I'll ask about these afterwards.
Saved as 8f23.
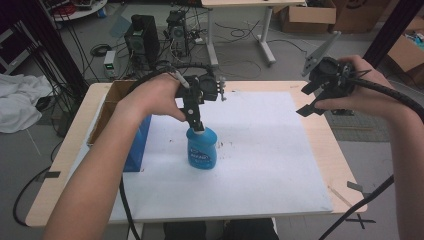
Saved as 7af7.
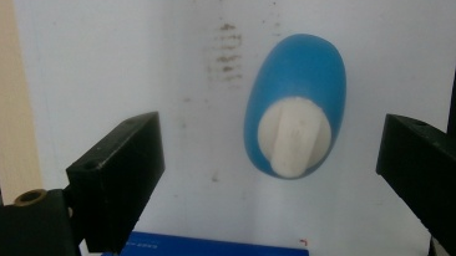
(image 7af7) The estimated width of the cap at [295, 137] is 3.2 cm.
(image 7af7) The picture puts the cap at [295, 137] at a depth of 11.2 cm.
